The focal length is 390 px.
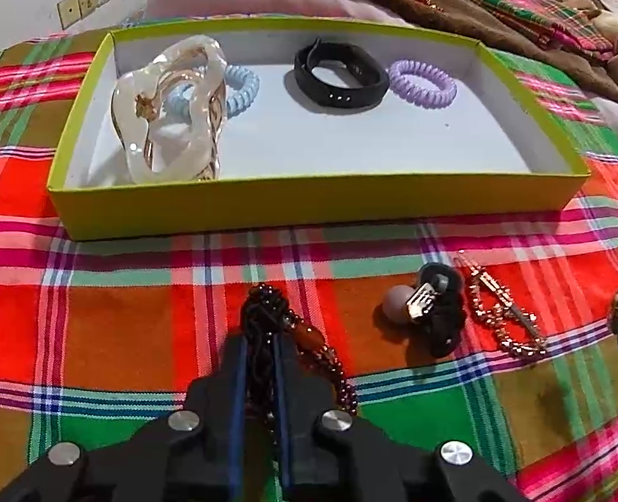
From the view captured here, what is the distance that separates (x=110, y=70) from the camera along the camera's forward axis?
0.205 m

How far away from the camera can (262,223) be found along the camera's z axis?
162 millimetres

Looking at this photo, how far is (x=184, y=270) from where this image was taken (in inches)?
5.86

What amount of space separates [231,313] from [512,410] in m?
0.122

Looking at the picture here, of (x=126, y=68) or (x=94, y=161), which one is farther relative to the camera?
(x=126, y=68)

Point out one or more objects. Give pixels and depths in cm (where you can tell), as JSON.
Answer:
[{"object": "black wristband", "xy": [343, 78]}, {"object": "plaid cloth", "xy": [23, 315], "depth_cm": 12.3}, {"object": "shallow yellow box", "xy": [314, 204], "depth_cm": 15.8}, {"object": "dark bead necklace", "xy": [264, 309]}, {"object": "purple coil tie", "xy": [422, 84]}, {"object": "blue coil tie", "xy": [241, 90]}]

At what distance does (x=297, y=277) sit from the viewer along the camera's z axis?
156 mm

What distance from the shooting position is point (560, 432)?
5.20 inches

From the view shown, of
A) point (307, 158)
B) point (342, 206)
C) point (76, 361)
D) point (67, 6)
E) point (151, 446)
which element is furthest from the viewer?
point (67, 6)

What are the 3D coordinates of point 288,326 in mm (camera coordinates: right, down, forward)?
(-7, 26, 130)

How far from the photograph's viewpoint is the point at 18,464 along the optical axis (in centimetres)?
9.4

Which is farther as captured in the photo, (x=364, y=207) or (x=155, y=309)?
(x=364, y=207)

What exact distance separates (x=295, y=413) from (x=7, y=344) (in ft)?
0.390

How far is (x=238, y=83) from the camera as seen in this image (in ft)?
0.717

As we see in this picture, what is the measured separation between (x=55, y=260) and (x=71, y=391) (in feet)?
0.189

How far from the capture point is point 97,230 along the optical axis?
14.4 centimetres

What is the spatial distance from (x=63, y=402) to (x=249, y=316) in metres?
0.076

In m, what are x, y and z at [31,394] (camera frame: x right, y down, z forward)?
(-0.100, 0.054, 0.110)
